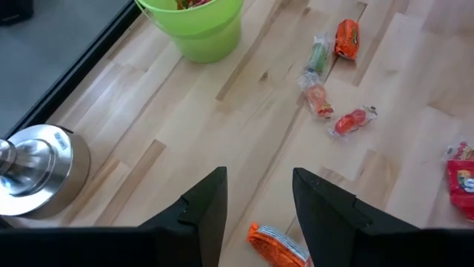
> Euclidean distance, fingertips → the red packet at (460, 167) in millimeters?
297 millimeters
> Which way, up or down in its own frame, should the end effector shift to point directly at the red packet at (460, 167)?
down
